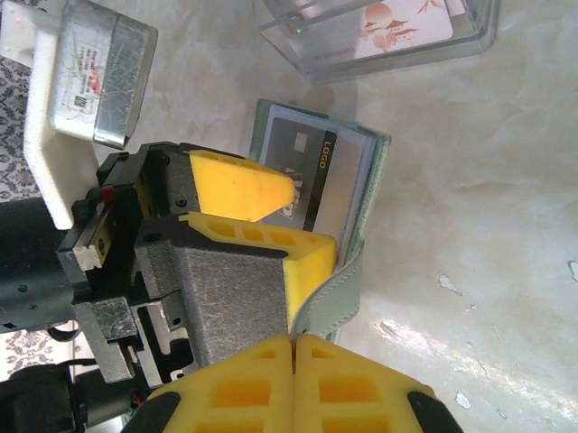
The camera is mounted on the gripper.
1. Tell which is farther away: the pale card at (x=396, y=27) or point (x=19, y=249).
the pale card at (x=396, y=27)
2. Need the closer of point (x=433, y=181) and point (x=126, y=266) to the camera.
point (x=126, y=266)
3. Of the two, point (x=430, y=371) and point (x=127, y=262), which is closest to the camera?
point (x=127, y=262)
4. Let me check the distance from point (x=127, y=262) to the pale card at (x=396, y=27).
6.0 inches
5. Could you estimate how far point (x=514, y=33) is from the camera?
5.6 inches
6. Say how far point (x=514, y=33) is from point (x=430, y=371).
6.1 inches
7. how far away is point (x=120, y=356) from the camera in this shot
5.1 inches
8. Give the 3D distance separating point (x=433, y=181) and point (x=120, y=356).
6.0 inches
